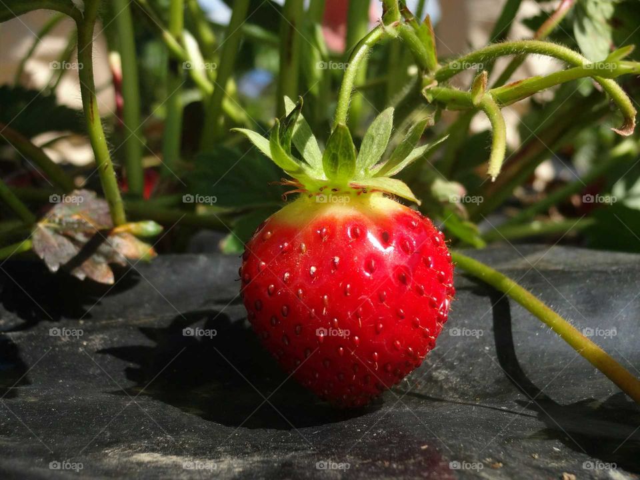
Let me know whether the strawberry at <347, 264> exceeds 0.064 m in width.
no
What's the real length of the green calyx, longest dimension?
0.028 m
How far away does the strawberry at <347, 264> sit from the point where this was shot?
0.147 m
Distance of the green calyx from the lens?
0.146 m
